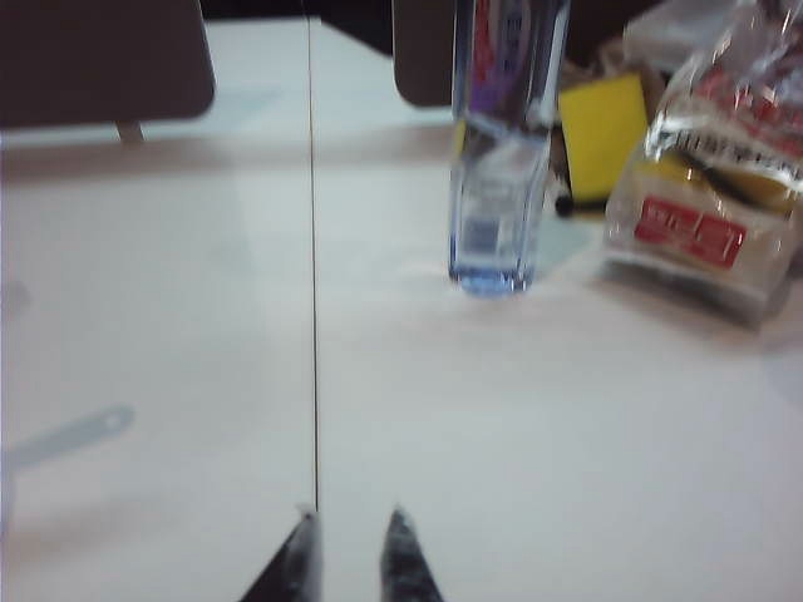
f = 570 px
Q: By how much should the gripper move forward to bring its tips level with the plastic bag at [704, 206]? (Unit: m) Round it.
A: ~0.28m
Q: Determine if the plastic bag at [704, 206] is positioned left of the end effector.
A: No
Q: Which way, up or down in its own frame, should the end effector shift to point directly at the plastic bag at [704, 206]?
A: Down
